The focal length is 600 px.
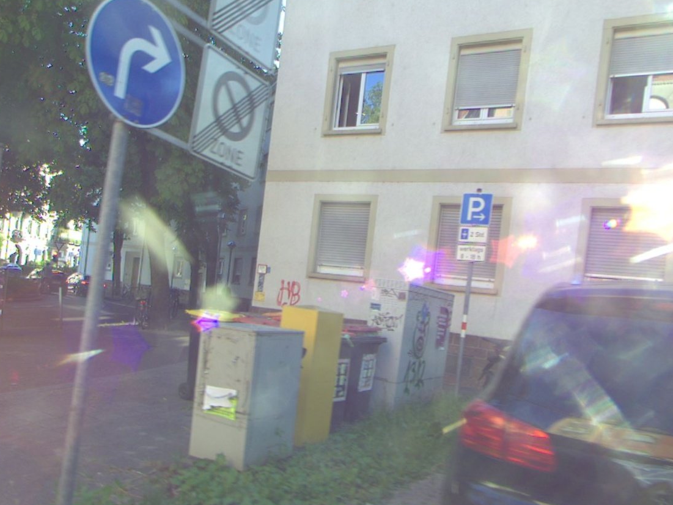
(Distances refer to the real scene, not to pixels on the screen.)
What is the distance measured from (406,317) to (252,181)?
162 inches

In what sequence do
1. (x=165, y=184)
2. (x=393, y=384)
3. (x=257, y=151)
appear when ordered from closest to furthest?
1. (x=257, y=151)
2. (x=393, y=384)
3. (x=165, y=184)

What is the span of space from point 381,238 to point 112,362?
6.01 metres

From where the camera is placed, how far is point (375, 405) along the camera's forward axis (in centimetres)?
713

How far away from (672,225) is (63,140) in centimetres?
1114

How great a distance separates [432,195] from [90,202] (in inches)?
1522

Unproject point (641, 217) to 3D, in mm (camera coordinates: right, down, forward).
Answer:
(5157, -534, 10827)

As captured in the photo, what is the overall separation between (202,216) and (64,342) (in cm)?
1764

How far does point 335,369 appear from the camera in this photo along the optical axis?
5.60 m

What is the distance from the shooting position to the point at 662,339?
7.25 ft

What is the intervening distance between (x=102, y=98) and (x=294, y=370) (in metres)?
2.72

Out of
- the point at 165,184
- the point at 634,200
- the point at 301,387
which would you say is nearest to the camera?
the point at 301,387

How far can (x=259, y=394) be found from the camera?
4369mm

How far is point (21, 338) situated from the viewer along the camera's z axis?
1099 centimetres

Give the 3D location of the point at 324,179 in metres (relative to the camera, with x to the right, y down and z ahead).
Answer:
(-0.29, -1.53, 13.46)

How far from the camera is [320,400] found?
17.8 feet

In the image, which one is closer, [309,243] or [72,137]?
[72,137]

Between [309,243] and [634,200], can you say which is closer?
[634,200]

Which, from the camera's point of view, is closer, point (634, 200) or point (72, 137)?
point (634, 200)

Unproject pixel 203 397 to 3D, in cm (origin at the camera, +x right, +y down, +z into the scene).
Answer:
(-158, 164, 690)

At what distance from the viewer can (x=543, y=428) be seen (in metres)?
4.33

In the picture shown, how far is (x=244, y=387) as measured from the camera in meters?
4.33

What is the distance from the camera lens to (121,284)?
164 ft
